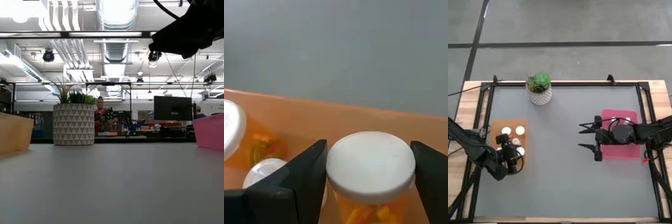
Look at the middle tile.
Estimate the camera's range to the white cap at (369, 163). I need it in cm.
9.9cm
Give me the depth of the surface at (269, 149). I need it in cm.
16.0cm
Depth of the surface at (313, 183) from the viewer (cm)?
7.8cm
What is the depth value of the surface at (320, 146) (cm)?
9.6cm
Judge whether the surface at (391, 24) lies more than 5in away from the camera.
Yes
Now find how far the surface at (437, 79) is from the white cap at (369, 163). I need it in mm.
125mm
